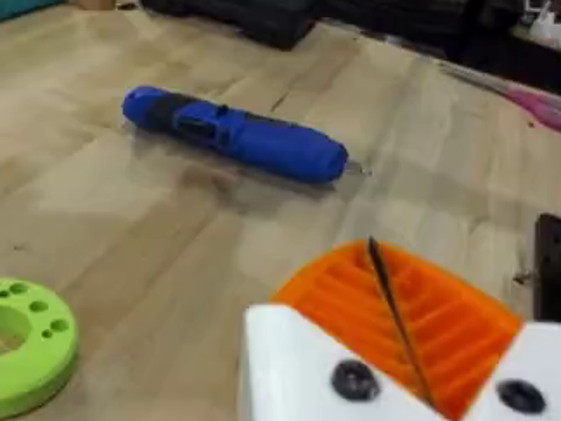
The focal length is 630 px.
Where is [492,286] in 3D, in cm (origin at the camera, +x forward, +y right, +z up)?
(50.9, 16.3, -6.0)

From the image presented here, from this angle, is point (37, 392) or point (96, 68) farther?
point (96, 68)

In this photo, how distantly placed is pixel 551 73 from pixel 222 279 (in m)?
1.666

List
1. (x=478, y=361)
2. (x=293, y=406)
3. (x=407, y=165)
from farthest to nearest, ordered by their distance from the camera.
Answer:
(x=407, y=165) → (x=478, y=361) → (x=293, y=406)

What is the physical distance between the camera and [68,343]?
13.05 inches

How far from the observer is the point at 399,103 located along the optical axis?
0.789m

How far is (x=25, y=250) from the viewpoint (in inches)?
16.31

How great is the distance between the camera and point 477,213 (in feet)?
1.975

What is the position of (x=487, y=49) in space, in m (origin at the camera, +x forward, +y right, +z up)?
(1.862, 0.578, 0.454)

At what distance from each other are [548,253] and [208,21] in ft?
1.845

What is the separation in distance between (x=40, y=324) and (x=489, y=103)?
688 millimetres

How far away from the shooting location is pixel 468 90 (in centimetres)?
88.0

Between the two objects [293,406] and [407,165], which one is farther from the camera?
[407,165]

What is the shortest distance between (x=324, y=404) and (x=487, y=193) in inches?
22.44

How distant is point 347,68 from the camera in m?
0.857

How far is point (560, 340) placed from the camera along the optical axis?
5.15 inches

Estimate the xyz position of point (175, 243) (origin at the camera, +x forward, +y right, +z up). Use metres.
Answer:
(0.459, -0.078, -0.024)

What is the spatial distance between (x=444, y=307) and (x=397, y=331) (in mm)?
15

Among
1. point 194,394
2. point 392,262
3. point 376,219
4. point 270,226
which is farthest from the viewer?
point 376,219

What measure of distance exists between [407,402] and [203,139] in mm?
472

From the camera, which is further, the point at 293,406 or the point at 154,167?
the point at 154,167

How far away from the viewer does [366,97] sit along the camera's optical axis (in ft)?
2.569

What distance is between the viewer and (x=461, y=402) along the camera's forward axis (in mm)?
121
